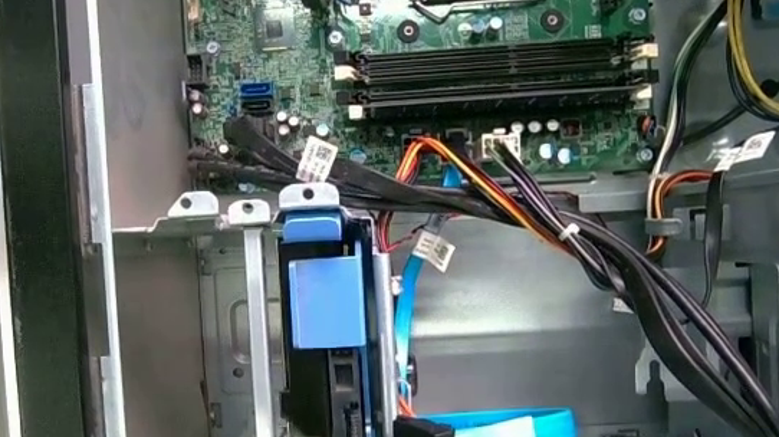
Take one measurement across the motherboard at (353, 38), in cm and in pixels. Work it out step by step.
Physical size ≈ 23.9 cm
Opposite edges: (186, 38), (650, 38)
Size in the image = 650 - 186 = 464 px
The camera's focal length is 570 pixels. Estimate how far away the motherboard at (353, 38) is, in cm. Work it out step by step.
Distance from the camera = focal length · physical size / size in the image = 570 · 23.9 / 464 = 29.4 cm
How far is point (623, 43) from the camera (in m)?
0.280
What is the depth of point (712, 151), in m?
0.298
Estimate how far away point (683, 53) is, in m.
0.286
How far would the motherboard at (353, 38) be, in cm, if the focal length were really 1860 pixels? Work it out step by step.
Distance from the camera = focal length · physical size / size in the image = 1860 · 23.9 / 464 = 95.8 cm
